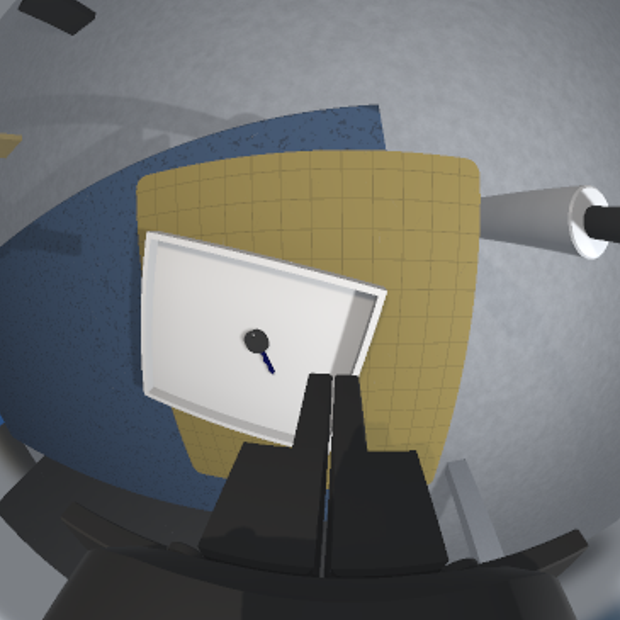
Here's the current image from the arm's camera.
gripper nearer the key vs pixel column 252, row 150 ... The key
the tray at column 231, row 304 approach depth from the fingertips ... 18.6 cm
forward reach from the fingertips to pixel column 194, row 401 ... 19.3 cm
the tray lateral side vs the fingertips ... Left
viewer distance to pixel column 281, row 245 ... 27.6 cm
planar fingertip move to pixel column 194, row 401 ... Left: 18.7 cm, down: 14.4 cm
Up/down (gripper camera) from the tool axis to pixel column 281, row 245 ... Up
